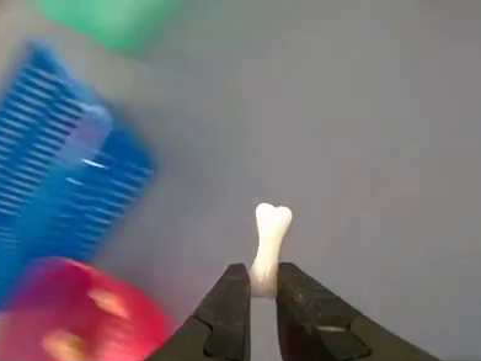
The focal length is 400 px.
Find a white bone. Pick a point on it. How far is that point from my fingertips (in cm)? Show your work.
Where the fingertips would meet: at (258, 290), depth ≈ 10.9 cm
White bone: at (271, 242), depth ≈ 10.4 cm
Ahead = object depth - fingertip depth = 10.4 - 10.9 = -0.5 cm
Right of the fingertips ≈ 0.3 cm
Down from the fingertips ≈ -1.3 cm
Straight-line distance = √(ahead² + right² + down²) = √((-0.5)² + 0.3² + (-1.3)²) = 1.4 cm
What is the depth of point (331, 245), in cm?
17.9
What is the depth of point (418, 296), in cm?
15.5
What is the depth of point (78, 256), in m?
0.26
